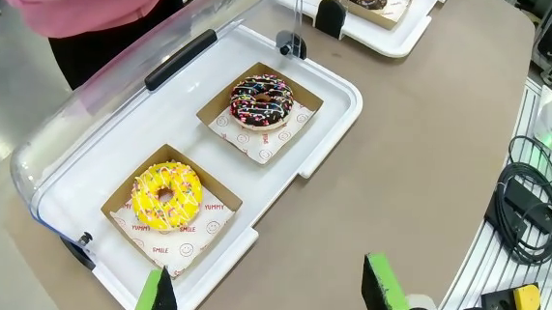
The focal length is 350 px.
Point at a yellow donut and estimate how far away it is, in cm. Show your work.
Location: (164, 215)
Endpoints: (131, 196), (201, 196)
Apparent size = 201 - 131 = 70 px
Real size ≈ 9.2 cm
Distance from the camera = focal length × real size / apparent size = 350 × 9.2 / 70 = 46.0 cm
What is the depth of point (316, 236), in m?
0.45
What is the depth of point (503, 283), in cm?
53.9
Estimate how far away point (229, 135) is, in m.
0.51
